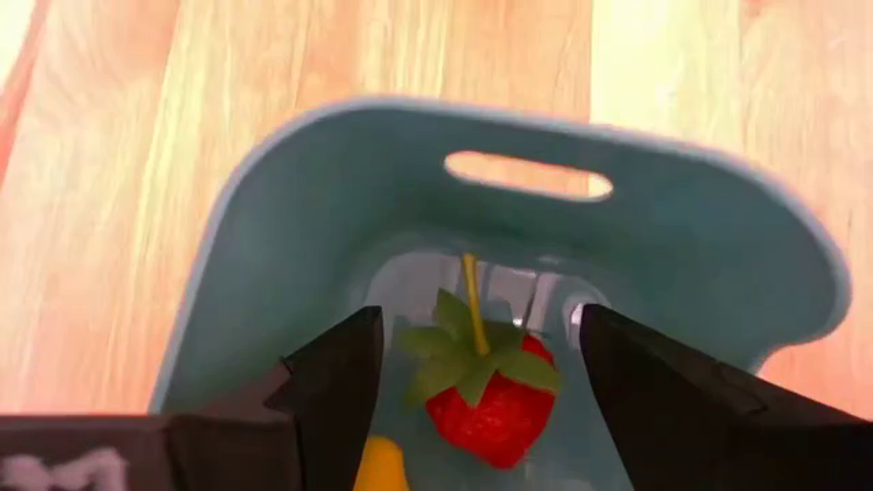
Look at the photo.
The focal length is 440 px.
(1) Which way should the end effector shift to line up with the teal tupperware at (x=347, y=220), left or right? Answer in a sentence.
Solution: To reach the teal tupperware at (x=347, y=220), the hand has to go left.
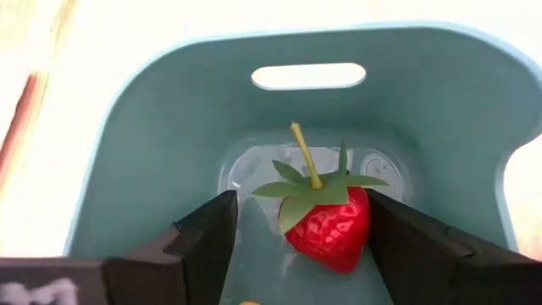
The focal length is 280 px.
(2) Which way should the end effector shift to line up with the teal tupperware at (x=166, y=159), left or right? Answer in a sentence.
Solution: To reach the teal tupperware at (x=166, y=159), the hand has to go left.
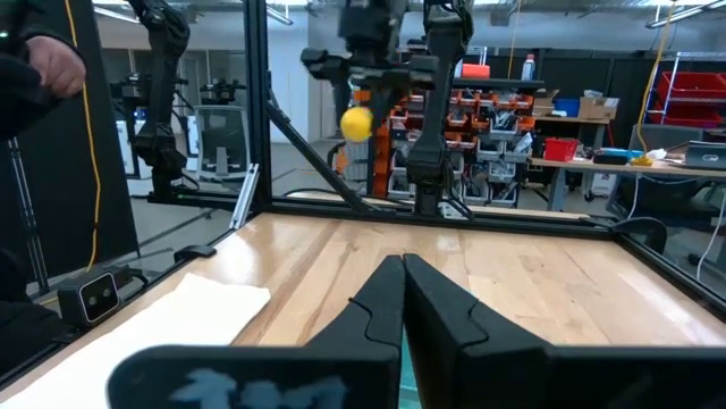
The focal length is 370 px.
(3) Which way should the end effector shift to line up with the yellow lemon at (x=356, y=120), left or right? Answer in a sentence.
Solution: To reach the yellow lemon at (x=356, y=120), the hand has to go left.
